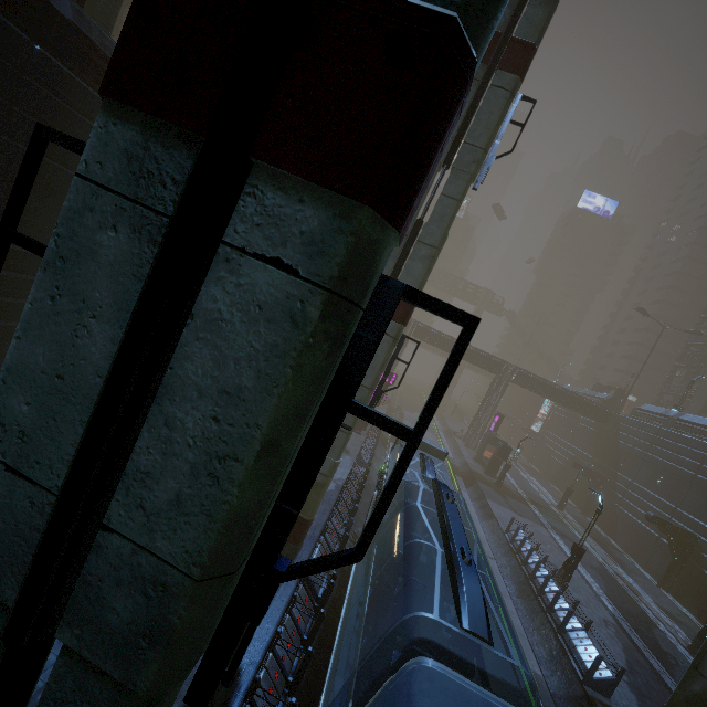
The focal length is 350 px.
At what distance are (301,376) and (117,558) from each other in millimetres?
1727

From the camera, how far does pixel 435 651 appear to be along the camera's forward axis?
7293 mm

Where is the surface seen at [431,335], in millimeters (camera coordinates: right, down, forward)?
(10189, -2385, 46250)

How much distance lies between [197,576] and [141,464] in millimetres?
789

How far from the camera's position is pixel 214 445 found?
2203 mm

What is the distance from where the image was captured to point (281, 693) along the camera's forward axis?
7914mm

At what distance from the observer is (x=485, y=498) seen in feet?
95.7

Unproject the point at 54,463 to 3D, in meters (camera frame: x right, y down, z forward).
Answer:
(-2.01, 0.74, 2.38)

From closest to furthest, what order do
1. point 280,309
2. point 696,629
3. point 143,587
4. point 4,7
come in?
point 280,309 < point 143,587 < point 4,7 < point 696,629

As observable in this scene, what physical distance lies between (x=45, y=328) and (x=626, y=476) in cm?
4770

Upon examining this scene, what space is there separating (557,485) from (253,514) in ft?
182

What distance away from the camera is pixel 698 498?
2817 centimetres

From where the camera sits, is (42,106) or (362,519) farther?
(362,519)

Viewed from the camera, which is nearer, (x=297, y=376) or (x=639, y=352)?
(x=297, y=376)

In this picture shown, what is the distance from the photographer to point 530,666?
1326 centimetres

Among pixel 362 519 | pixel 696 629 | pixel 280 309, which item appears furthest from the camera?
pixel 696 629

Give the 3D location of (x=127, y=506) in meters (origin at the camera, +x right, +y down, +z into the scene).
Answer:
(-1.47, 1.00, 2.30)

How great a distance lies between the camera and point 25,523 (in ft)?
7.95

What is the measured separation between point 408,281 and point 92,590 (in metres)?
11.4

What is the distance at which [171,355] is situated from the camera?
7.62 feet

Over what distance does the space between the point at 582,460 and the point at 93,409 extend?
5369 centimetres

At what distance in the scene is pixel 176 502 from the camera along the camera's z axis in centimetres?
225

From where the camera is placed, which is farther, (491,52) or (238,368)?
(491,52)
